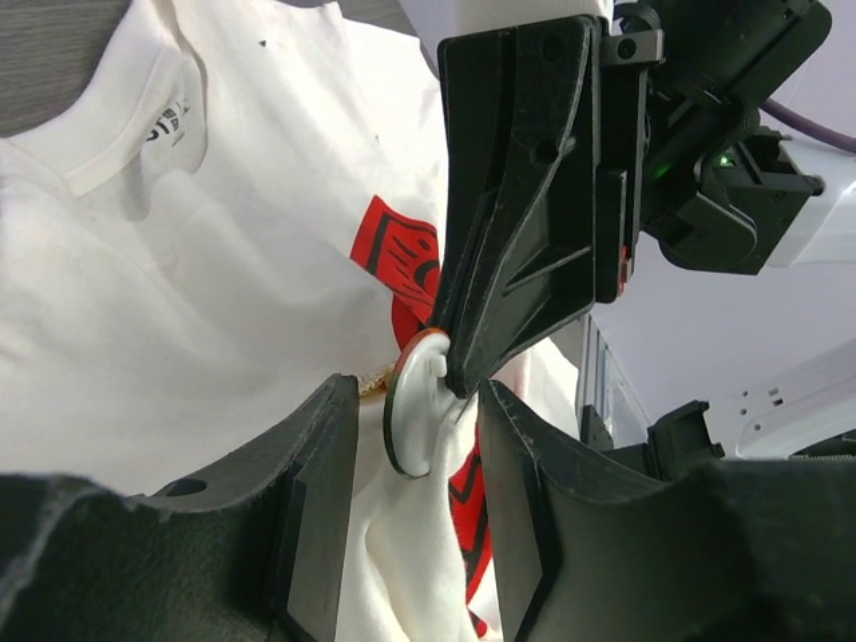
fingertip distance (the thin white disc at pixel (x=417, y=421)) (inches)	0.4
